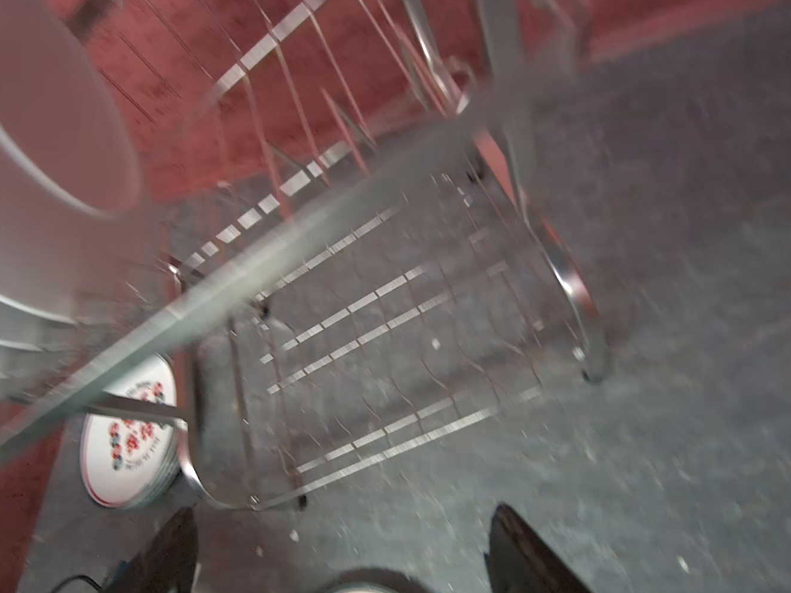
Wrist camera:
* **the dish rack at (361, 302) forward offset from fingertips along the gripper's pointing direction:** 36.7 centimeters
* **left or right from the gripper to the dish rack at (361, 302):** right
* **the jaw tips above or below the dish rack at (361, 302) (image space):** below
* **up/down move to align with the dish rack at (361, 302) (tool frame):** 11.8 centimeters down
